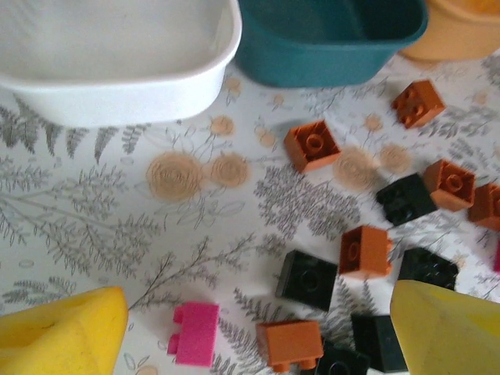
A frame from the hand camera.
Operator: Please say which is closer to the gripper's fingertips: the teal tub at [299, 43] or the brown-orange lego at [292, 341].
Robot: the brown-orange lego
Operator: Please indicate whether the white tub at [91, 62] is to the left or right of the robot's gripper in the image.
Robot: left
Operator: With the white tub at [91, 62] as the fixed target, is the brown-orange lego at [292, 341] moved down or up in the image?
Robot: up
Operator: Would the gripper's fingertips pass the white tub at [91, 62] on a forward move of 300 mm? True or false?
Robot: true
